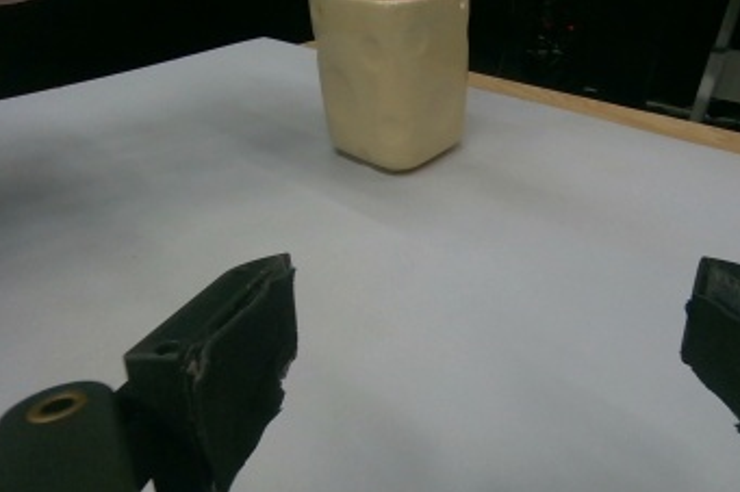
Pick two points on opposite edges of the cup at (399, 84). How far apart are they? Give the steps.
Actual size ≈ 10.0 cm
Edge pixels: (322, 84), (467, 84)
Apparent size = 467 - 322 = 145 px
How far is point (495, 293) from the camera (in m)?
0.235
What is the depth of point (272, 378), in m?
0.082
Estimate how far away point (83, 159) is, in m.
0.354
